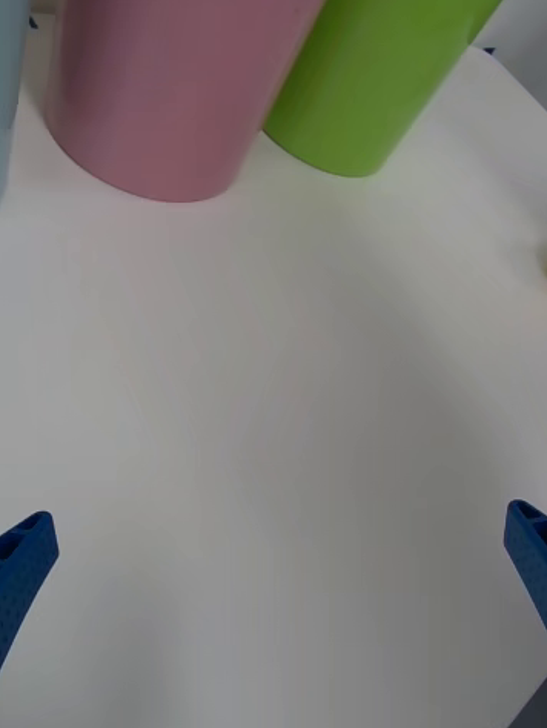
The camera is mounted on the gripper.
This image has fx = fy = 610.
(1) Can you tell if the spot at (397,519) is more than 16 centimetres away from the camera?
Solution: Yes
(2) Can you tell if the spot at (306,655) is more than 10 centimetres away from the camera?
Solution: Yes
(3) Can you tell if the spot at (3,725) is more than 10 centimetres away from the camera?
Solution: Yes
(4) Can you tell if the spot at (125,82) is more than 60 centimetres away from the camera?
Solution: No
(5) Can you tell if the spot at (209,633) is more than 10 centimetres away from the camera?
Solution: Yes
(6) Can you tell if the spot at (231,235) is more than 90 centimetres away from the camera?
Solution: No
